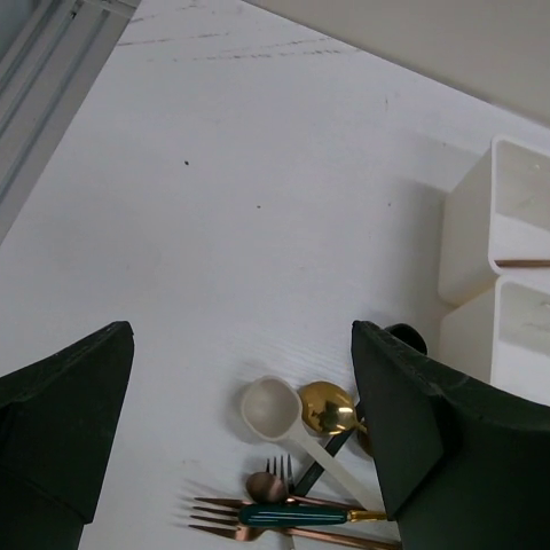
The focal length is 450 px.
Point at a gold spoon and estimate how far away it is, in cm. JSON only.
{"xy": [328, 407], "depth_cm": 36.4}
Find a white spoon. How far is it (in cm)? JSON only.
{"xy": [269, 406], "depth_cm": 36.2}
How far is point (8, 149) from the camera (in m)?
0.412
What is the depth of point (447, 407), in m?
0.077
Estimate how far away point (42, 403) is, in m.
0.088
